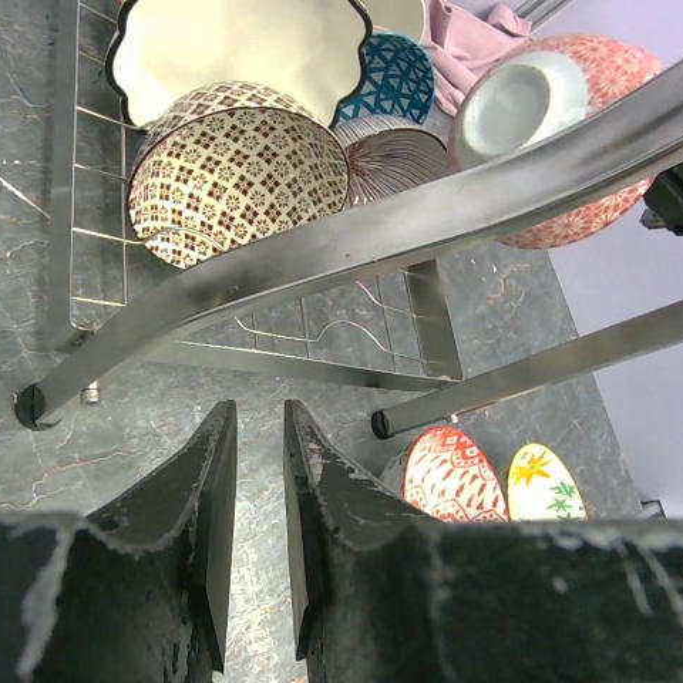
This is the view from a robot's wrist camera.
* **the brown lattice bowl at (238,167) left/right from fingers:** 1 cm to the left
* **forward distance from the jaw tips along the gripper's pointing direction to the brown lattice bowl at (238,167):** 18 cm
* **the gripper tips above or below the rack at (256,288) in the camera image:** below
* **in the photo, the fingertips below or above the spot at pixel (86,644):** above
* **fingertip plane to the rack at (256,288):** 4 cm
